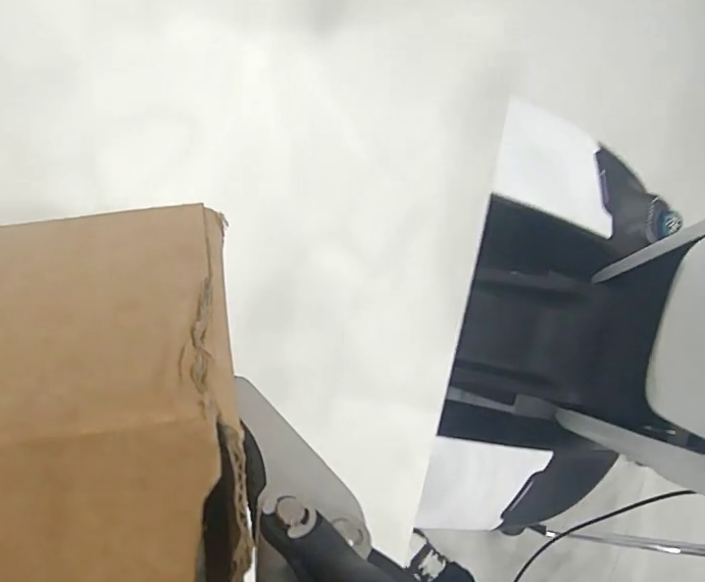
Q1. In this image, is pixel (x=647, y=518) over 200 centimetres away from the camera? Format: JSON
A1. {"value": false}

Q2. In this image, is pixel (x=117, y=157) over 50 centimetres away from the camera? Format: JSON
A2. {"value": false}

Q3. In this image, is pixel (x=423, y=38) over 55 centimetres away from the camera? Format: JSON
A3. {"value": false}

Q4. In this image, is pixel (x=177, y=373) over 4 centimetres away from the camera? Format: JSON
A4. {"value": true}

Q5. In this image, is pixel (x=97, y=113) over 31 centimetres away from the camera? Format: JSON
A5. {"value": false}

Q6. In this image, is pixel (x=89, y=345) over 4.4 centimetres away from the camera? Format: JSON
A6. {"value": true}

